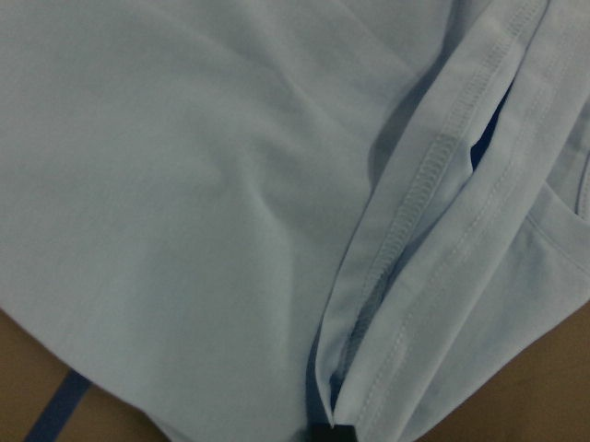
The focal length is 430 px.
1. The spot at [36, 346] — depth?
0.161m.
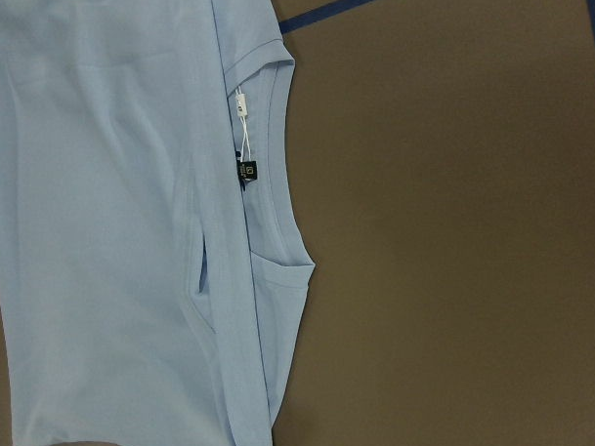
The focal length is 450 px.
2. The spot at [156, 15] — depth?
0.393m.
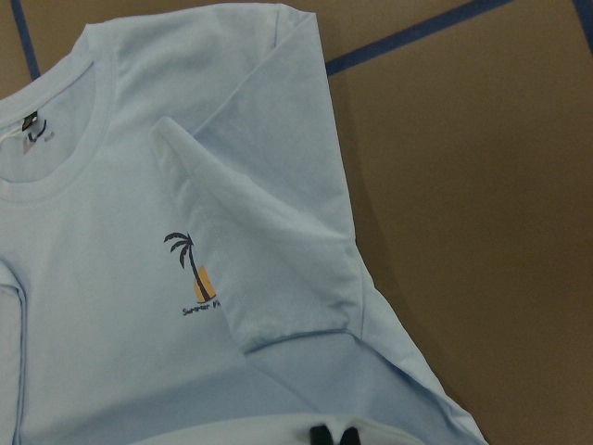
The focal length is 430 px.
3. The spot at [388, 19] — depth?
0.288m.
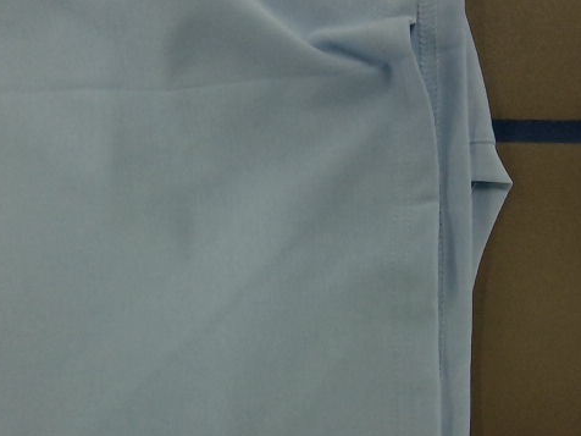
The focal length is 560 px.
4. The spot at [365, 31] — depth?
0.254m.
